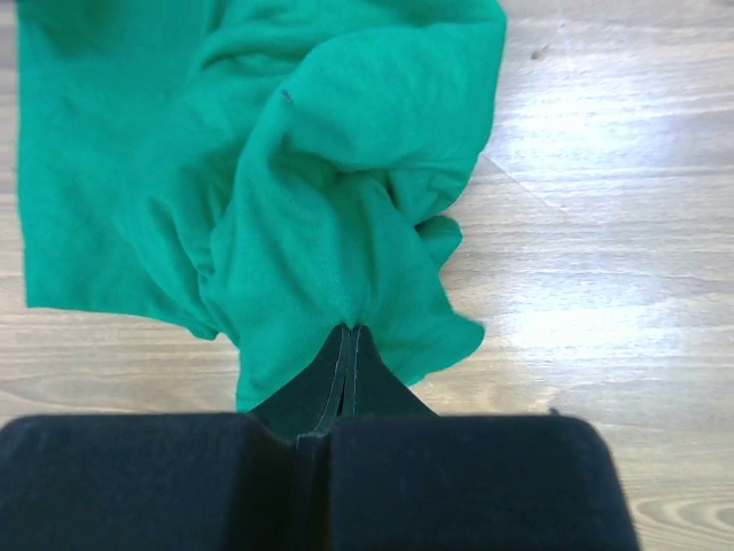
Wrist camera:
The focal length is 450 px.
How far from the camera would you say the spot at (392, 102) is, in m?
0.177 meters.
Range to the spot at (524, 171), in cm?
22.9 centimeters.
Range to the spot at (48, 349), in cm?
30.4 centimeters.
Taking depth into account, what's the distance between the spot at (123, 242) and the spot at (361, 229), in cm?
15.6 centimeters.
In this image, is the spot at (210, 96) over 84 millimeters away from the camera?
Yes.
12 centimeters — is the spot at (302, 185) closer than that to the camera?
No.
